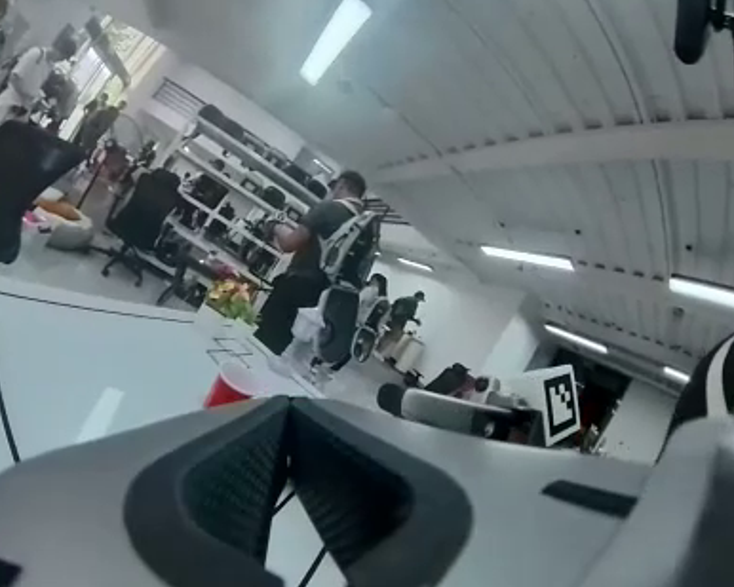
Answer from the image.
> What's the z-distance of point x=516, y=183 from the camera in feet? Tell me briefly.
Somewhere near 9.4 ft.
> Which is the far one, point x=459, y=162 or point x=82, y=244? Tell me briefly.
It would be point x=459, y=162.
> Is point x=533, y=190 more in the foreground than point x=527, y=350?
yes
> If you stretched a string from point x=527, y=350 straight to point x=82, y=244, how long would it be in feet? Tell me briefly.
About 21.7 ft, straight-line.
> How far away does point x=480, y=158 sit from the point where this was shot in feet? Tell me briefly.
About 8.9 ft.
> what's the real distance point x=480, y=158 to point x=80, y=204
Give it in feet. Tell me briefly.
That's roughly 14.4 ft.
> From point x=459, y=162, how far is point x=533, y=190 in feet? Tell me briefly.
Just about 2.7 ft.
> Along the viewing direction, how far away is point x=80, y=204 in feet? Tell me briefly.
I'd estimate 6.9 ft.
